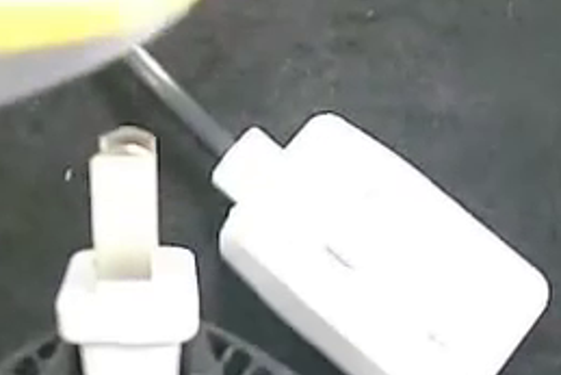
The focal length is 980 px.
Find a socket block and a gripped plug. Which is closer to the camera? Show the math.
Socket block: at (388, 263), depth ~ 15.6 cm
Gripped plug: at (124, 293), depth ~ 11.4 cm
Depths: 11.4 < 15.6
Closer to the camera: gripped plug
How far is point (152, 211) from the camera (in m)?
0.109
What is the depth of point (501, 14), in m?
0.197
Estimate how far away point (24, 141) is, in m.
0.175
